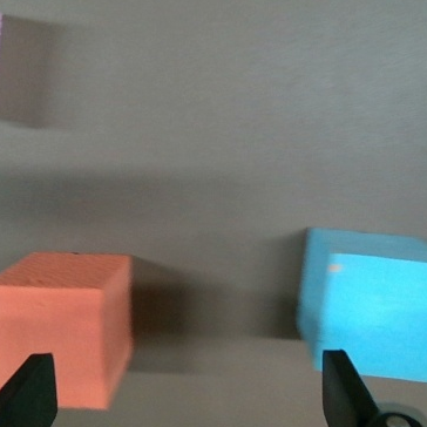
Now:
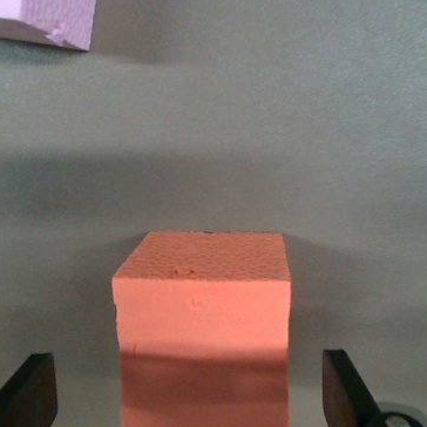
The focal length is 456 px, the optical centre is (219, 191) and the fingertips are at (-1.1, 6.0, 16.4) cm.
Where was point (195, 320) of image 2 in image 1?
[38, 316]
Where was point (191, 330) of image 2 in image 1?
[36, 324]
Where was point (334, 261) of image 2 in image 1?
[171, 277]
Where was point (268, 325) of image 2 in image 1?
[88, 321]
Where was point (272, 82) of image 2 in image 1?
[128, 143]
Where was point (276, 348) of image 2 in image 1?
[93, 338]
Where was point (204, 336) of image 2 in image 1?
[45, 328]
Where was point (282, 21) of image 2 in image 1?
[135, 99]
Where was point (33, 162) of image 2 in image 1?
out of view
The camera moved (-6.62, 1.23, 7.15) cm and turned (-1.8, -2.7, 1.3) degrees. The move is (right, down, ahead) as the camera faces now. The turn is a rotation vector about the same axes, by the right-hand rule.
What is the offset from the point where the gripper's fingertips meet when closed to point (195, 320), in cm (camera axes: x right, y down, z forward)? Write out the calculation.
In image 1: (38, 316)
Lens distortion: small
Corrected for the turn = (38, 316) rotated by (1.8, 2.7, -1.3) degrees = (66, 302)
Parallax in x = 66 - 195 = -129 px
Pixels from centre = 66 - 219 = -153 px
Depth = (focal length * move right - pixels from centre * move ahead) / parallax = (456 * (-6.62) - (-153) * 7.15) / (-129) = (-3018.72 - (-1093.95)) / (-129) = -1924.77 / (-129) = 14.9 cm
Right of the camera = (x - centre x) * depth / focal length = (195 - 219) * 14.9 / 456 = -0.8 cm
Down from the camera = (y - centre y) * depth / focal length = (320 - 191) * 14.9 / 456 = 4.2 cm
Offset = (right, down, depth) - fingertips = (-0.8, 4.2, 14.9) - (-1.1, 6.0, 16.4) = (0.3, -1.8, -1.5) cm
If I closed now, would that point be between the fingertips? no
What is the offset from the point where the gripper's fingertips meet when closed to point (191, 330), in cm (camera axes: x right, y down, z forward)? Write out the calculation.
In image 1: (36, 324)
Lens distortion: small
Corrected for the turn = (36, 324) rotated by (1.8, 2.7, -1.3) degrees = (65, 310)
Parallax in x = 65 - 191 = -126 px
Pixels from centre = 65 - 219 = -154 px
Depth = (focal length * move right - pixels from centre * move ahead) / parallax = (456 * (-6.62) - (-154) * 7.15) / (-126) = (-3018.72 - (-1101.1)) / (-126) = -1917.62 / (-126) = 15.2 cm
Right of the camera = (x - centre x) * depth / focal length = (191 - 219) * 15.2 / 456 = -0.9 cm
Down from the camera = (y - centre y) * depth / focal length = (330 - 191) * 15.2 / 456 = 4.6 cm
Offset = (right, down, depth) - fingertips = (-0.9, 4.6, 15.2) - (-1.1, 6.0, 16.4) = (0.2, -1.4, -1.2) cm
If I closed now, would that point be between the fingertips? maybe
